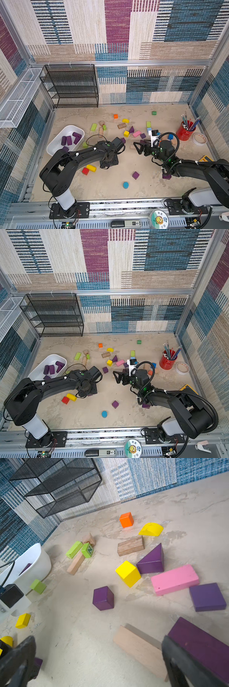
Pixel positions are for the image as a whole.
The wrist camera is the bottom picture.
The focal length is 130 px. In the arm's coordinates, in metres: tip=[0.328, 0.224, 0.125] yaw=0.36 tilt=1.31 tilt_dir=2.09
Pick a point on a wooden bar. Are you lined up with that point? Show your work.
Wooden bar: pixel (138, 648)
Spot straight below the gripper: (144, 673)
Offset right in the picture ≈ 0.002 m
Offset up in the picture ≈ 0.023 m
Picture right, in the arm's axes = (cos(yaw), sin(yaw)) = (cos(0.36), sin(0.36)) = (0.936, 0.352)
Picture up, in the arm's axes = (-sin(yaw), cos(yaw)) = (-0.352, 0.936)
Move = offset right × picture right + offset up × picture up = 0.002 × (0.936, 0.352) + 0.023 × (-0.352, 0.936) = (-0.006, 0.022) m
Target = tip + move = (0.328, 0.224) + (-0.006, 0.022) = (0.322, 0.246) m
Distance to move = √((-0.006)² + 0.022²) = 0.023 m
Lined up (within 0.02 m)? 0.023 ≥ 0.02, so no
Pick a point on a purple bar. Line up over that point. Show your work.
Purple bar: pixel (205, 648)
Spot straight below the gripper: (144, 673)
Offset right in the picture ≈ 0.073 m
Offset up in the picture ≈ 0.012 m
Picture right, in the arm's axes = (cos(yaw), sin(yaw)) = (cos(0.36), sin(0.36)) = (0.936, 0.352)
Picture up, in the arm's axes = (-sin(yaw), cos(yaw)) = (-0.352, 0.936)
Move = offset right × picture right + offset up × picture up = 0.073 × (0.936, 0.352) + 0.012 × (-0.352, 0.936) = (0.064, 0.037) m
Target = tip + move = (0.328, 0.224) + (0.064, 0.037) = (0.392, 0.261) m
Distance to move = √(0.064² + 0.037²) = 0.074 m
Lined up before moving (within 0.02 m)? 0.074 ≥ 0.02, so no
